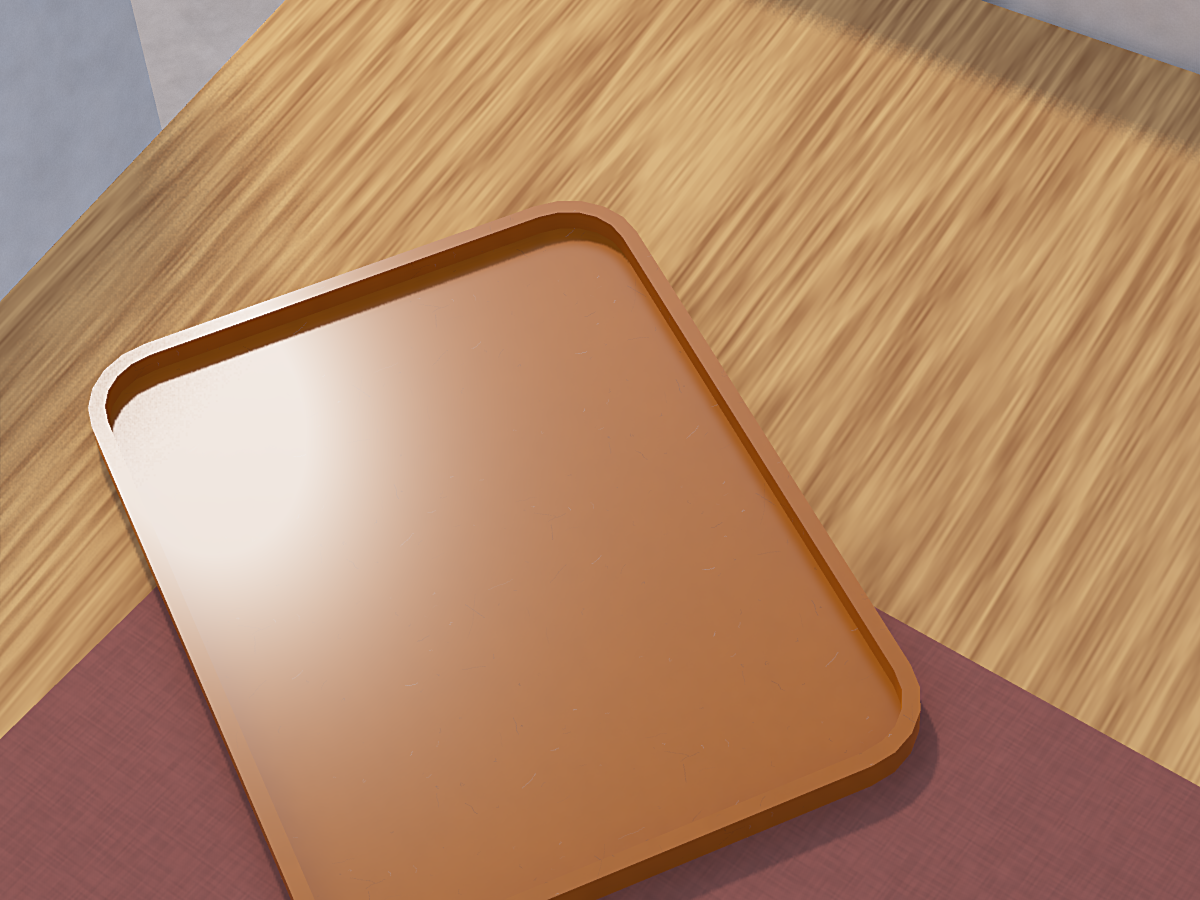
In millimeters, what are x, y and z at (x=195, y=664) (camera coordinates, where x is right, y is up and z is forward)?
(-131, -69, 912)

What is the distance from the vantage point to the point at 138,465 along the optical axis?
3.206 feet

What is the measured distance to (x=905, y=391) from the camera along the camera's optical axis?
985mm

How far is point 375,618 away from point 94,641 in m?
0.094

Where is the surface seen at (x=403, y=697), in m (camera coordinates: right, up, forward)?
(-0.063, -0.080, 0.909)

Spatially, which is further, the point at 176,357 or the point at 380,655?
the point at 176,357

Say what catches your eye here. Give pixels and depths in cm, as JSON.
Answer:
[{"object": "tray", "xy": [496, 573], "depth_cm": 93.9}]

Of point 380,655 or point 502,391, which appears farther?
point 502,391

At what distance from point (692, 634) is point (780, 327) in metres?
0.141

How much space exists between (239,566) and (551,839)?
15.3 cm

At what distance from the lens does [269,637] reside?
0.927 m

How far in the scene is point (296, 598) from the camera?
0.937m

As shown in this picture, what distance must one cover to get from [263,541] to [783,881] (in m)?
0.218

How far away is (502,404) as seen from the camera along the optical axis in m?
0.986

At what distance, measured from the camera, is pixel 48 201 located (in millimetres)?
1447

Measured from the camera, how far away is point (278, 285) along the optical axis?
103.3 centimetres

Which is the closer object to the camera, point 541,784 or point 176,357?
point 541,784

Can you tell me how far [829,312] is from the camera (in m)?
1.010
